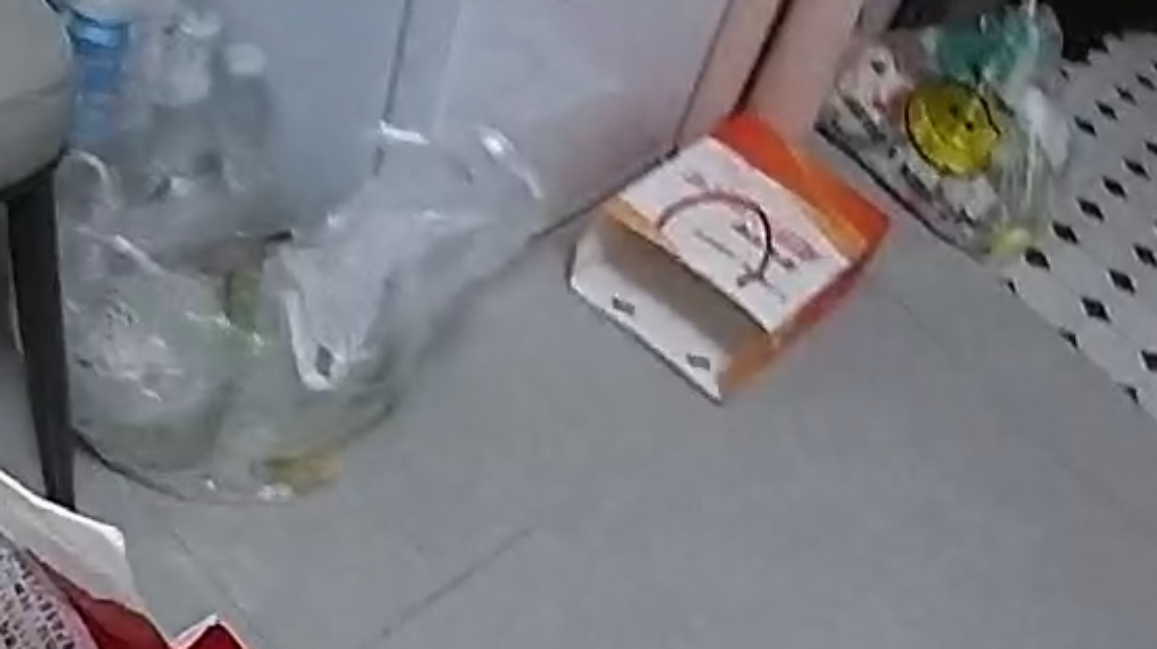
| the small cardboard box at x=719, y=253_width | 8.7 in |
